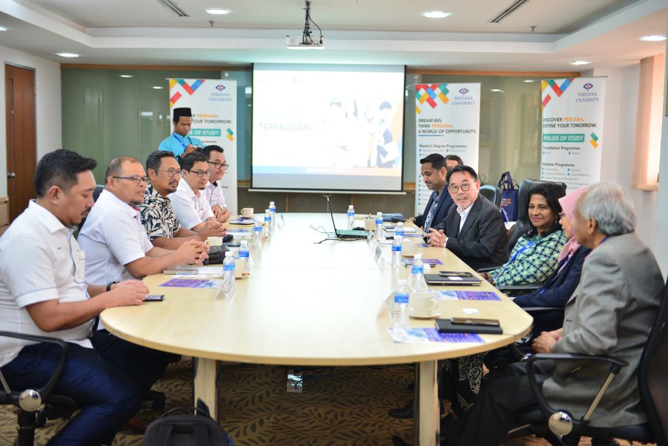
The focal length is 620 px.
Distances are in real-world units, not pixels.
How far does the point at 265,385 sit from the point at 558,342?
6.61 feet

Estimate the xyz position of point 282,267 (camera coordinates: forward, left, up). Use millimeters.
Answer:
(3342, 280, -242)

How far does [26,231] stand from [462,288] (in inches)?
72.0

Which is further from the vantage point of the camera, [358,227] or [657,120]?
[657,120]

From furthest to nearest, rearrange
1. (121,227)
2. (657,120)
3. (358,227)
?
(657,120) → (358,227) → (121,227)

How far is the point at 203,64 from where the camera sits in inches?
363

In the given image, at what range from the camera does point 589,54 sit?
7836 millimetres

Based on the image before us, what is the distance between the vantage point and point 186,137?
7301 millimetres

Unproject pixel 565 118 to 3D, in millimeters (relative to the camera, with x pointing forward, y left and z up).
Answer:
(8578, -3210, 1453)

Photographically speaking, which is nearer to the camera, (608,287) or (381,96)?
(608,287)

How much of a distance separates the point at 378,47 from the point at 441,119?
1591mm

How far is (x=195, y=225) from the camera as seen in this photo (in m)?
4.84

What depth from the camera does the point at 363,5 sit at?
6.59m

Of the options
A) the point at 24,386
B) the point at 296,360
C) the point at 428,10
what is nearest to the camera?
the point at 296,360

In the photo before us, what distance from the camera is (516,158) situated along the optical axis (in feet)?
31.6

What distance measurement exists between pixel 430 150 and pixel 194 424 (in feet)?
24.1

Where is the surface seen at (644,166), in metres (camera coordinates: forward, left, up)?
(8.47, -4.25, 0.77)

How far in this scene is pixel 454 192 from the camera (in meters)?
4.43

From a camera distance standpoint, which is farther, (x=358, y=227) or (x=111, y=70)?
(x=111, y=70)

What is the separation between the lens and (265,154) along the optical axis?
9.12 m

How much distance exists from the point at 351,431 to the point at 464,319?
1.19 meters

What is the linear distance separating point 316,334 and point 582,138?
24.4 feet

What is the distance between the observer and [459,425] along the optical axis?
7.47ft
